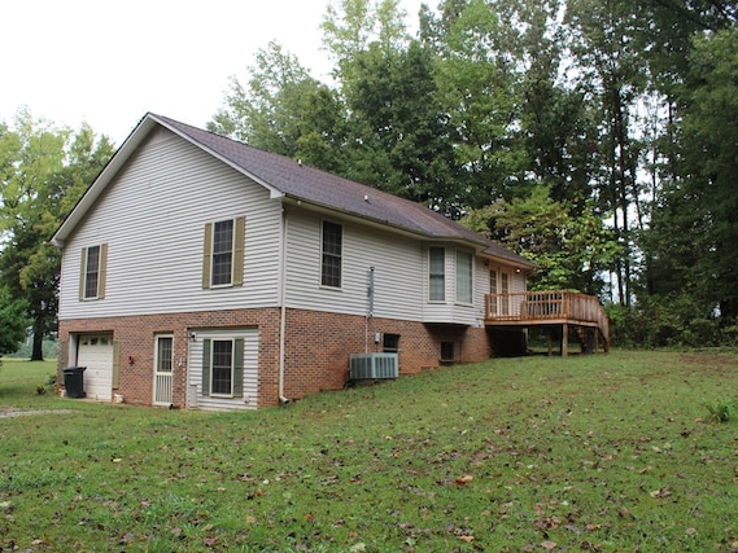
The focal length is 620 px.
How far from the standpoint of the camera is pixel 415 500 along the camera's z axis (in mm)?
5902

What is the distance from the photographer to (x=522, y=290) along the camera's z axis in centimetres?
2502

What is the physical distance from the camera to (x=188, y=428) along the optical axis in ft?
36.0

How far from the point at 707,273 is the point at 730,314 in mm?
2818

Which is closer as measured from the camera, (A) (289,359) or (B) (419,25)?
(A) (289,359)

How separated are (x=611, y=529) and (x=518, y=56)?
36632mm

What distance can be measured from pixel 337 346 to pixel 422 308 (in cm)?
399

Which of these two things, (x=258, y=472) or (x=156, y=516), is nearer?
(x=156, y=516)

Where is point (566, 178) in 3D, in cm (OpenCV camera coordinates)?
(1130, -566, 3576)

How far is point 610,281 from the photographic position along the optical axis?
35.1m

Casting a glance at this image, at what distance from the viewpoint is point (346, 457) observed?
7660mm

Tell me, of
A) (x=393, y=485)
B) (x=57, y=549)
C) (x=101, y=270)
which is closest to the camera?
(x=57, y=549)

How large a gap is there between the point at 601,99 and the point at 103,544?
123 feet

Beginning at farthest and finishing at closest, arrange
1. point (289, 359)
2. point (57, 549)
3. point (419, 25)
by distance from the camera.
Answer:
point (419, 25) > point (289, 359) > point (57, 549)

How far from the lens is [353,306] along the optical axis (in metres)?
16.0

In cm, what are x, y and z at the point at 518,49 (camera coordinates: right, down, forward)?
(897, -1366, 3743)

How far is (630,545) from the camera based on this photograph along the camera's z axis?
4.85 metres

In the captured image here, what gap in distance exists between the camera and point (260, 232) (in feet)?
48.4

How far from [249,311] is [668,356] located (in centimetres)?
1355

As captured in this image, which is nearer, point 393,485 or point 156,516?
point 156,516

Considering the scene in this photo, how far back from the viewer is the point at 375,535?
5045mm

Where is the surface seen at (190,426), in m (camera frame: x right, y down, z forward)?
(-3.25, 2.73, 11.17)

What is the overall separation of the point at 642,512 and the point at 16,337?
19446mm
